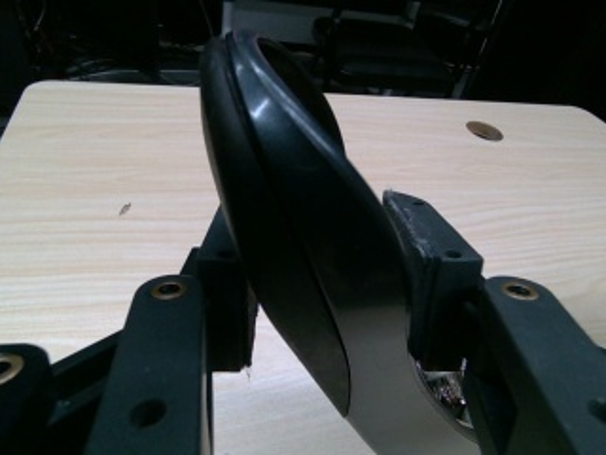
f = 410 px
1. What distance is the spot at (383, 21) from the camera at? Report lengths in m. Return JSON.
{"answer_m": 1.57}
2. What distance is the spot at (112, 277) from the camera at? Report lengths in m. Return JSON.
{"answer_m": 0.28}
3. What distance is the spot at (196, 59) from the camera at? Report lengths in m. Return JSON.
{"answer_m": 1.95}
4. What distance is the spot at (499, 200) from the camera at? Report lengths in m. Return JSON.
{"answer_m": 0.44}
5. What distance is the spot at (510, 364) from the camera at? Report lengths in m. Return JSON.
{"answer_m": 0.06}
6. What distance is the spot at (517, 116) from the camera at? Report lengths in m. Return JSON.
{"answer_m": 0.61}
